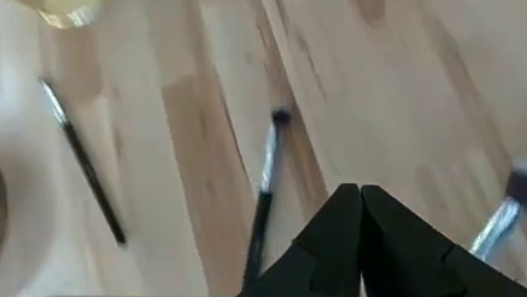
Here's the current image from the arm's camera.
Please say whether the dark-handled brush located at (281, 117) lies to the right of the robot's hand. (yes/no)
No
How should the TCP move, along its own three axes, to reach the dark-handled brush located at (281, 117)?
3.7 cm to the left; 3.4 cm down; 17.1 cm forward
